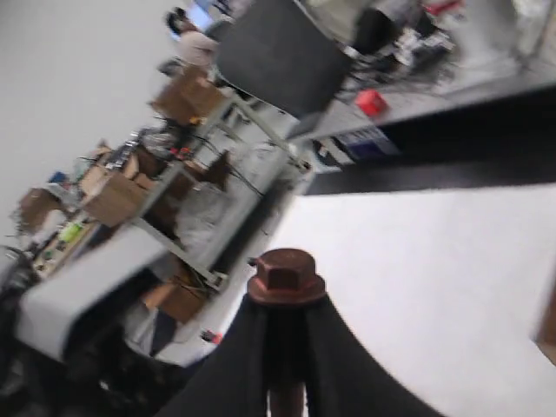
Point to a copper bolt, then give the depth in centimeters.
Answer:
(286, 278), 9.9 centimeters

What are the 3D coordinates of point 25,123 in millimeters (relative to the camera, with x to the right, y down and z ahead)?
(-1745, -451, 2926)

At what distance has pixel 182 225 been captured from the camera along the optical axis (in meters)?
2.398

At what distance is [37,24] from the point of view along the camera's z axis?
292.6cm

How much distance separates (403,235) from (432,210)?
5.3 centimetres

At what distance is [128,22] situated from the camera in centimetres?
312.7

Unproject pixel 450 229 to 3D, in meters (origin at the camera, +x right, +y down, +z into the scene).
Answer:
(0.218, 0.051, 0.549)

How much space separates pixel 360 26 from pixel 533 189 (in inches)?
21.95

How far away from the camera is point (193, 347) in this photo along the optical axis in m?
2.007

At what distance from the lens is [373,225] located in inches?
25.95

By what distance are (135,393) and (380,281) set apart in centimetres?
39.3

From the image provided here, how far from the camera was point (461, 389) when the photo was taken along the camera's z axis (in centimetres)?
40.9

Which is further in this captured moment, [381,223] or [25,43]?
[25,43]

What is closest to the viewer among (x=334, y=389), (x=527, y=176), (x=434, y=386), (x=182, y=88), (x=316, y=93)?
(x=334, y=389)

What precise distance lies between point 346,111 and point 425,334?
0.504m

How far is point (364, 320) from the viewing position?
548 mm

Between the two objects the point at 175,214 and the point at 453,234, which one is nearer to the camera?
the point at 453,234

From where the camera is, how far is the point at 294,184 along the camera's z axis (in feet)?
7.743
